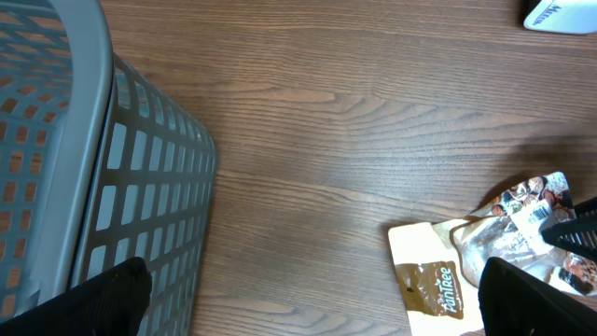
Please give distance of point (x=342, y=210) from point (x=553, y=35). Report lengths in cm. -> Approximately 34.4 centimeters.
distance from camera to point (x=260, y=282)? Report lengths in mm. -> Estimated at 401 millimeters.
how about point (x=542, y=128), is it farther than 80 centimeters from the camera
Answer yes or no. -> no
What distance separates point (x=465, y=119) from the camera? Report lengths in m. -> About 0.383 meters.
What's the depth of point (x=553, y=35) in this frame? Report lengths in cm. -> 37.6 centimeters from the camera.
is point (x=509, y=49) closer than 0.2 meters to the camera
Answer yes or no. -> no
